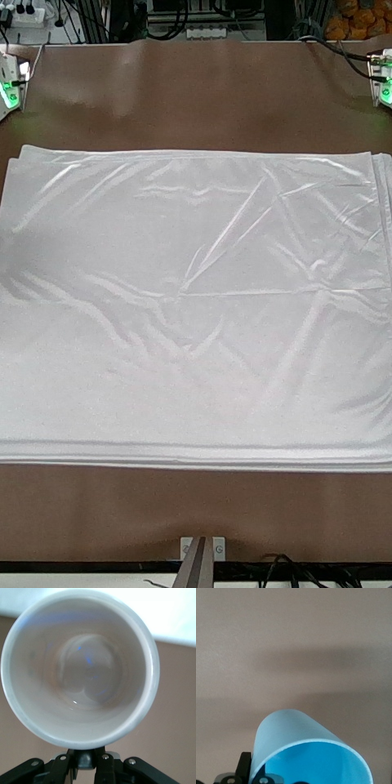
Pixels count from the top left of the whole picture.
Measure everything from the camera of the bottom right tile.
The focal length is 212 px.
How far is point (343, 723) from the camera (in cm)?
30.0
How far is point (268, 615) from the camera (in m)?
0.285
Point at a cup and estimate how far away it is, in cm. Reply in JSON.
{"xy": [308, 760], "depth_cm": 20.4}
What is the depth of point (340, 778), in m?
0.163
